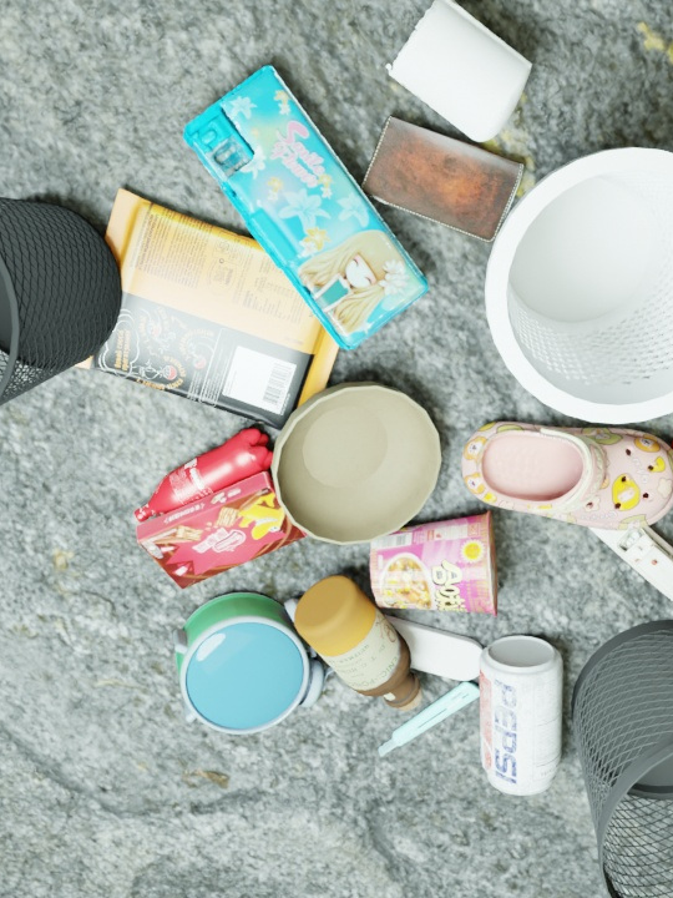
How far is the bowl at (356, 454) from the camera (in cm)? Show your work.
Edge pixels: (271, 463), (442, 463)
Real size ~ 15.2 cm
Size in the image = 442 - 271 = 171 px
Focal length ~ 1140 px
Depth = focal length * real size / size in the image = 1140 * 15.2 / 171 = 101.3 cm
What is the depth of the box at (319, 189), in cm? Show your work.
Edge pixels: (222, 96), (387, 323)
Real size ~ 23.3 cm
Size in the image = sqrt((387 - 222)**2 + (323 - 96)**2) = 281 px
Depth = focal length * real size / size in the image = 1140 * 23.3 / 281 = 94.5 cm
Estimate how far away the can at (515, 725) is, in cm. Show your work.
Edge pixels: (520, 635), (520, 796)
Real size ~ 15.4 cm
Size in the image = 796 - 635 = 161 px
Depth = focal length * real size / size in the image = 1140 * 15.4 / 161 = 109.0 cm
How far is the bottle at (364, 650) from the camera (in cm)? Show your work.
Edge pixels: (309, 587), (415, 704)
Real size ~ 14.7 cm
Size in the image = sqrt((415 - 309)**2 + (704 - 587)**2) = 158 px
Depth = focal length * real size / size in the image = 1140 * 14.7 / 158 = 106.1 cm
